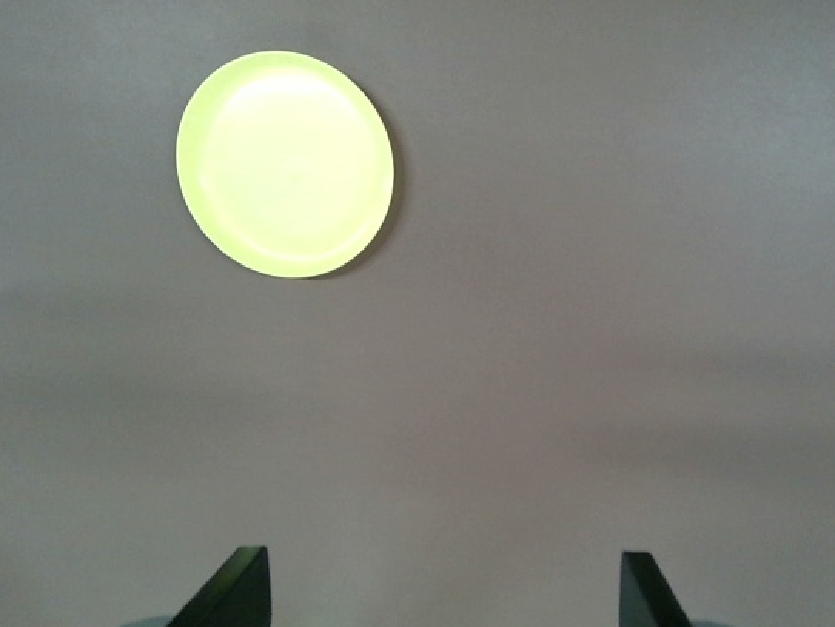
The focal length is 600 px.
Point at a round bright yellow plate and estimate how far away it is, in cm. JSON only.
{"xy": [282, 147], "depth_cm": 50.9}
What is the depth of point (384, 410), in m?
0.576
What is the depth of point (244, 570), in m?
0.135
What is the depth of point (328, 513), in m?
0.606
